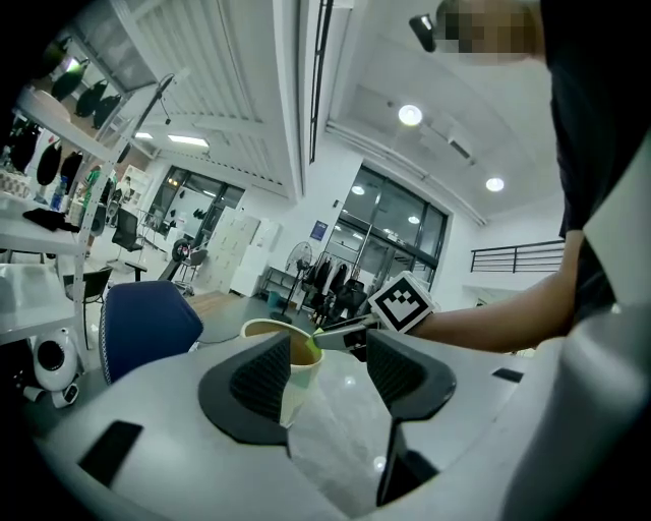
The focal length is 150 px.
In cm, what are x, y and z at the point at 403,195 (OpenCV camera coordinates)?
(236.7, -203.1, 453.0)

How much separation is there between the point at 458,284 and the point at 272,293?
555.2 centimetres

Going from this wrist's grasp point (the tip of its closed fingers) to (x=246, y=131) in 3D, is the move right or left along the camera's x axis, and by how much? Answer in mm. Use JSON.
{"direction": "left", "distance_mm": 1205}

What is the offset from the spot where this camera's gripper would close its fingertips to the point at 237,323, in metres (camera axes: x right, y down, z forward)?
(-1.255, 0.819, 1.680)

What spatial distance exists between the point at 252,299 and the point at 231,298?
17.16 inches

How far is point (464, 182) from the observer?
12.315ft

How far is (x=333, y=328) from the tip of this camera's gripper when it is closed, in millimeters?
187

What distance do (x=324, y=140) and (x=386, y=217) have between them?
2.91m

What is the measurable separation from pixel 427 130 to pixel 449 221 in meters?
3.07

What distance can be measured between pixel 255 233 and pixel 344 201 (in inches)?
90.14

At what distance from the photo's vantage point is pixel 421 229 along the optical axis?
4493mm

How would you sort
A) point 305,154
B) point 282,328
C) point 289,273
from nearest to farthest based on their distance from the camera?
1. point 282,328
2. point 305,154
3. point 289,273

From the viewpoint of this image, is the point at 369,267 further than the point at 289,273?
Yes

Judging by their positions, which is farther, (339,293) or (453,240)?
(453,240)

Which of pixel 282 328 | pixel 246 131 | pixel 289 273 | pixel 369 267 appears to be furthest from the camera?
pixel 369 267

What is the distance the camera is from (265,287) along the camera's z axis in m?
3.40

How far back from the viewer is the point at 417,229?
453.2 centimetres

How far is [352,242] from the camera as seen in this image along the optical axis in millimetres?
4067

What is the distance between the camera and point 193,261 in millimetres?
2495

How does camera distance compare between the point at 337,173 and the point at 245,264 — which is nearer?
the point at 245,264

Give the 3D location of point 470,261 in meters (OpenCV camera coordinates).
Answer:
(4.987, 0.100, 4.361)

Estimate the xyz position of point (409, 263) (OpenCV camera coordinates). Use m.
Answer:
(2.381, 0.146, 4.342)

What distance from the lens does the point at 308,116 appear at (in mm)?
1553

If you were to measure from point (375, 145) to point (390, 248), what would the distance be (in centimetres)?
298.8

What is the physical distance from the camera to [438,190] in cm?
413.0

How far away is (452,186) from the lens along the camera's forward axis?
4.12 meters

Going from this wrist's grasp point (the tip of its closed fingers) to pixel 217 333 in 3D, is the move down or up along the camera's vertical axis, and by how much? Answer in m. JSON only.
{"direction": "down", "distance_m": 0.775}
